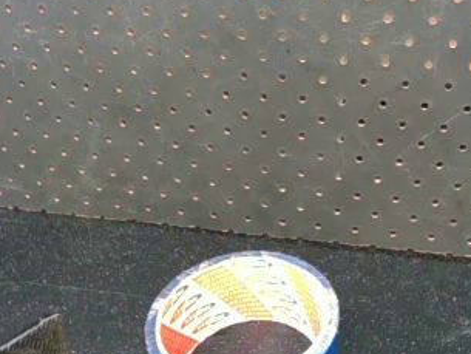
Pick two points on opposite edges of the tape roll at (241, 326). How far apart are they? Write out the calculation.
Actual size ≈ 8.6 cm
Edge pixels: (147, 344), (337, 344)
Size in the image = 337 − 147 = 190 px
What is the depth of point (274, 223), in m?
0.36
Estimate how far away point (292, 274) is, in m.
0.27
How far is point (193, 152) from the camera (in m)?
0.35
